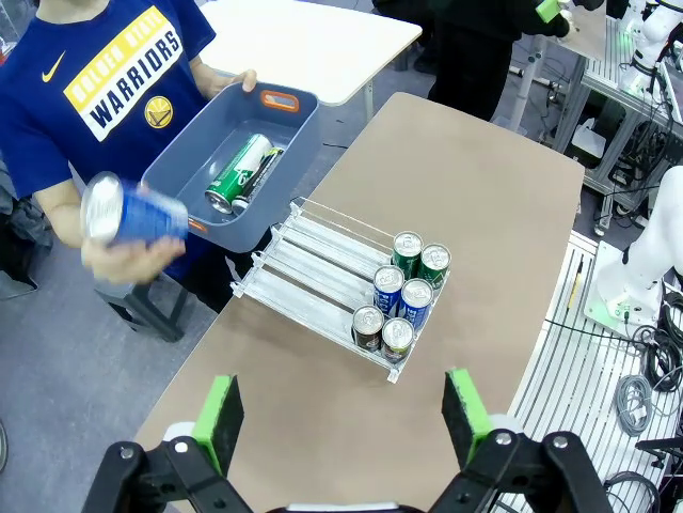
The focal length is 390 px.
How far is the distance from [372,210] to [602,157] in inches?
64.28

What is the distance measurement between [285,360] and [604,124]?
7.273 ft

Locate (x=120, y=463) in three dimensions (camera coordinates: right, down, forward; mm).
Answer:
(-62, 56, 83)

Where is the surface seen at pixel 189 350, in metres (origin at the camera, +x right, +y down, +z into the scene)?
(-0.714, 0.422, 1.652)

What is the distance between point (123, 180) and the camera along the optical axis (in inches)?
24.74

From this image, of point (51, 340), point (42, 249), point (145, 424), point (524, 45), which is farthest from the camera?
point (524, 45)

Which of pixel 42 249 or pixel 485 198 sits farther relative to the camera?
pixel 42 249

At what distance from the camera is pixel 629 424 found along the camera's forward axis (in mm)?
676

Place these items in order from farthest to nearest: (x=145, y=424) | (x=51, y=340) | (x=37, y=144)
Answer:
(x=51, y=340)
(x=145, y=424)
(x=37, y=144)

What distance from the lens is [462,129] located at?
977mm

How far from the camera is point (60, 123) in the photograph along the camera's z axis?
1.548 feet

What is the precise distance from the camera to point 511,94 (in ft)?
7.718

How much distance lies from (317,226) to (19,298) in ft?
7.468

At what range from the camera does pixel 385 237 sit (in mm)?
828

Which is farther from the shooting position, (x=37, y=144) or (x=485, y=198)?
(x=485, y=198)

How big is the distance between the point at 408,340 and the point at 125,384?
1587mm

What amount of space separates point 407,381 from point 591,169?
1.813 m

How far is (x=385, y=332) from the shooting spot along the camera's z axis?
60.0cm

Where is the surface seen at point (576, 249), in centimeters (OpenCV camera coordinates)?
(64.9, -2.6, 93.4)

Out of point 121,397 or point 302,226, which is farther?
point 121,397

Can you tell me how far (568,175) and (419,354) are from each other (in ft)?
2.069

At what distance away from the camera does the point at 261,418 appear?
665mm

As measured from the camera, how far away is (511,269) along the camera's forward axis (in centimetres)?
77.1
